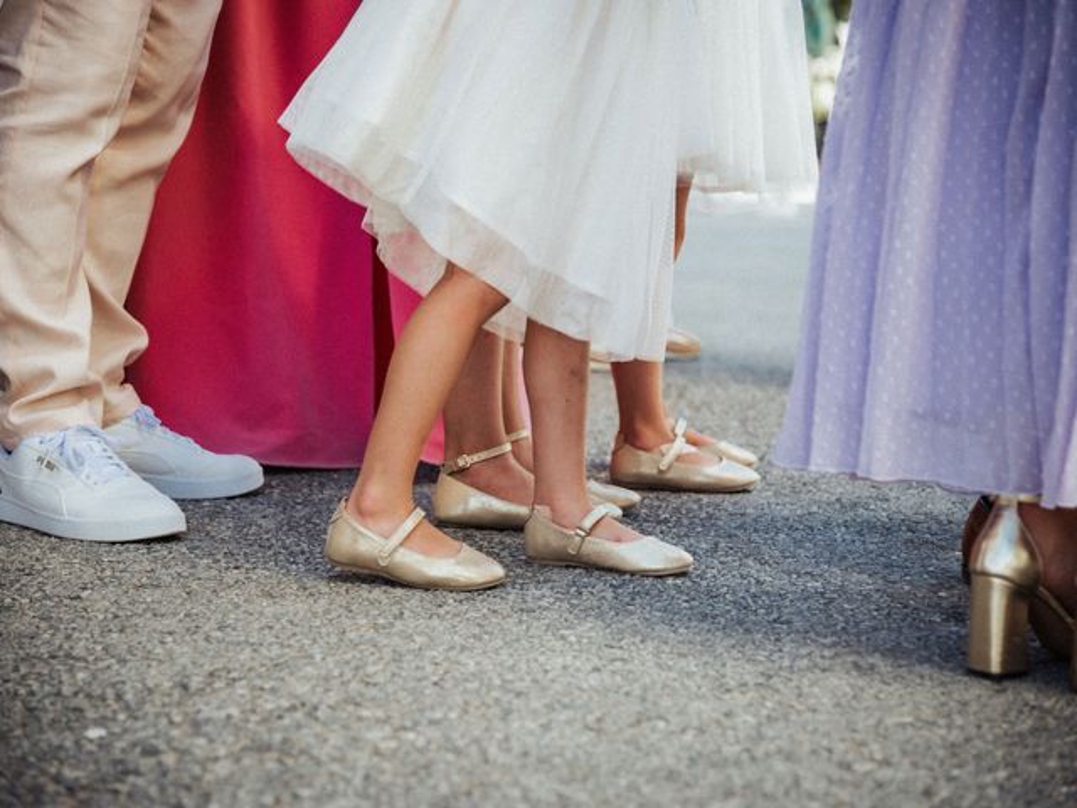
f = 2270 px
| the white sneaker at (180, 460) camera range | 2.68 m. |
